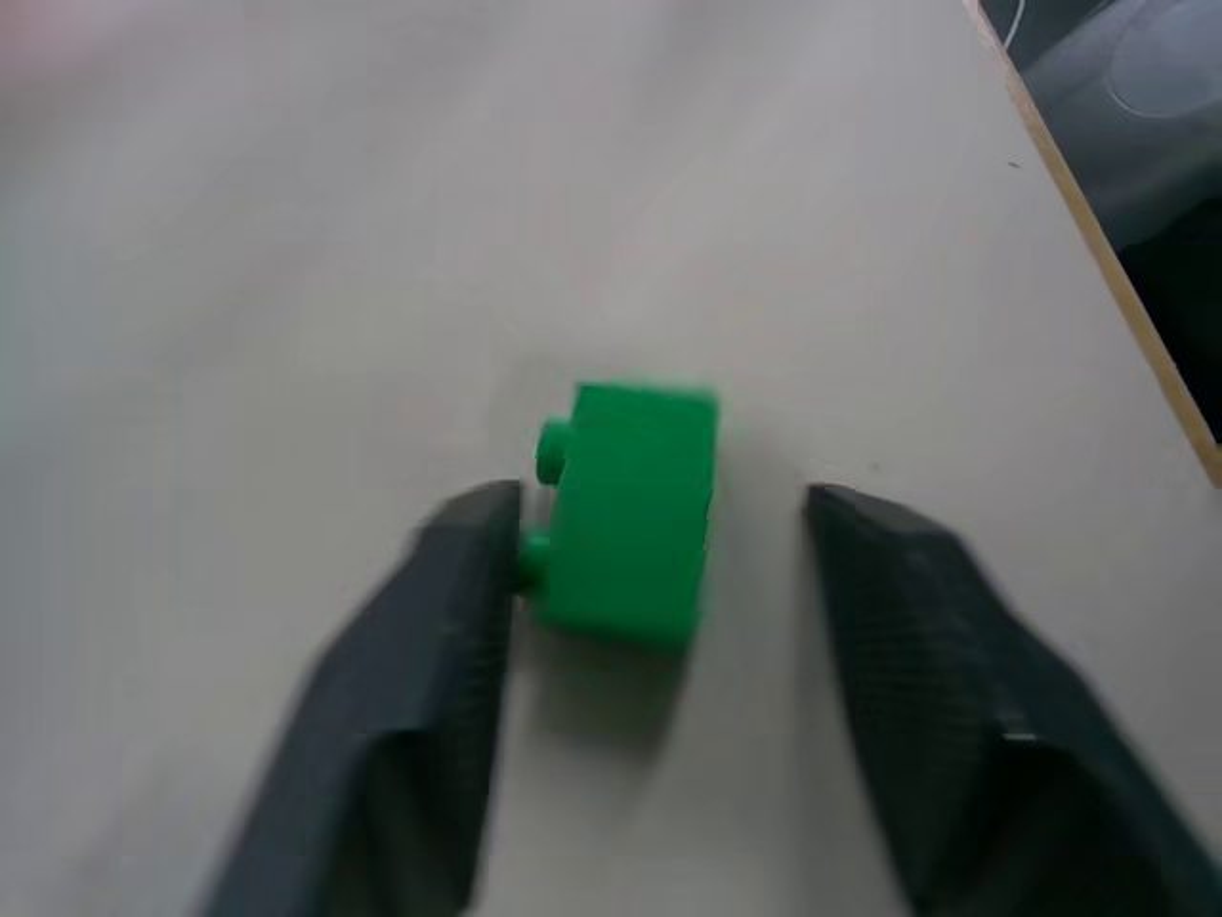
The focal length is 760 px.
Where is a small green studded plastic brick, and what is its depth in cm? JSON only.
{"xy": [629, 505], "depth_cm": 9.6}
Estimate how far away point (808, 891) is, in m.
0.08
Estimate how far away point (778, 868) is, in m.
0.09
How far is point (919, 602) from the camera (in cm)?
7.3
